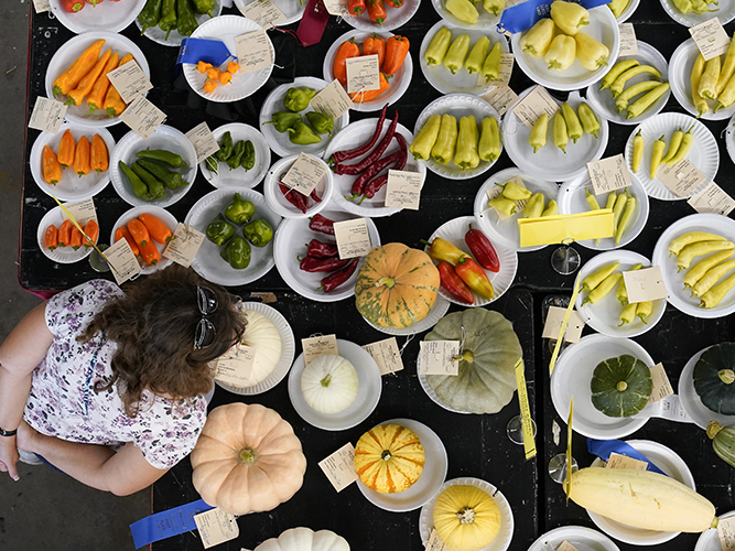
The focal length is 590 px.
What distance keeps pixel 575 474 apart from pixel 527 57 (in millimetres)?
1936

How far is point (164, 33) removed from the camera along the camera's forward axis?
2992 mm

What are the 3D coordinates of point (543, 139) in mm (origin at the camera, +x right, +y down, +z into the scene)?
(826, -637, 2746)

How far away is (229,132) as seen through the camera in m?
2.85

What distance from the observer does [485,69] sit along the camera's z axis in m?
2.82

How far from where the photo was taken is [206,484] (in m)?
2.41

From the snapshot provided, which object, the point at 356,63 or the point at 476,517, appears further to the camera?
the point at 356,63

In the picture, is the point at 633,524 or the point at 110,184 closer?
the point at 633,524

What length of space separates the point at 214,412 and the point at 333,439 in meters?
0.54

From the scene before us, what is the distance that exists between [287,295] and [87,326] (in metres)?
0.94

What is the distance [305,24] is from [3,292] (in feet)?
9.28

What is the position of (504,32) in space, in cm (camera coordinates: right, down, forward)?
(67, -119, 288)

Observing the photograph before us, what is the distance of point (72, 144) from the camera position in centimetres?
287

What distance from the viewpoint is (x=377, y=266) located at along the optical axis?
8.49 feet

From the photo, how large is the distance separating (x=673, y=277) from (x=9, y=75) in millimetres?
4509

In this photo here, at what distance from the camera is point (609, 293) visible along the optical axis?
2749mm

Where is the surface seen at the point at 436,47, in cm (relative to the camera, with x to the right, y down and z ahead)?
(34, -110, 286)

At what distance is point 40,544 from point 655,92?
14.6ft

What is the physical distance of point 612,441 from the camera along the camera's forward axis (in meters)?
2.59

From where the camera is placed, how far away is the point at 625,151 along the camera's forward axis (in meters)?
2.80

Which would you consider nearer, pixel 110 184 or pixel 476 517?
pixel 476 517
